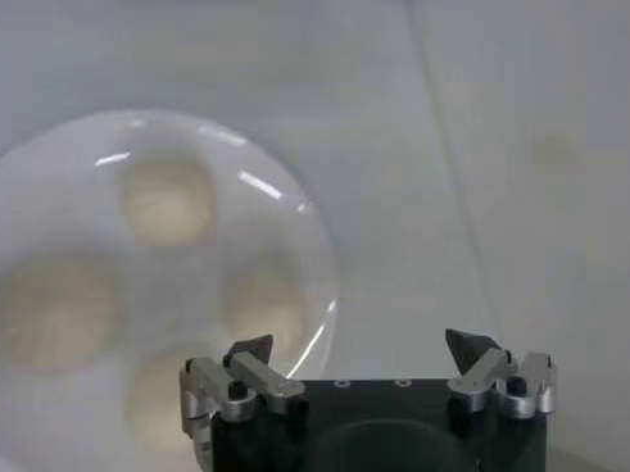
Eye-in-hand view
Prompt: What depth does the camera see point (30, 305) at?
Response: 13.0 in

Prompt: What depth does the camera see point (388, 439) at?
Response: 5.0 in

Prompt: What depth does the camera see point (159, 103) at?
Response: 16.5 in

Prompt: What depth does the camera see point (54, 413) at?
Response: 12.7 in

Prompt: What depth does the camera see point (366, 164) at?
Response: 20.5 in

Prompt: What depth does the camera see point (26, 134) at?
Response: 14.3 in

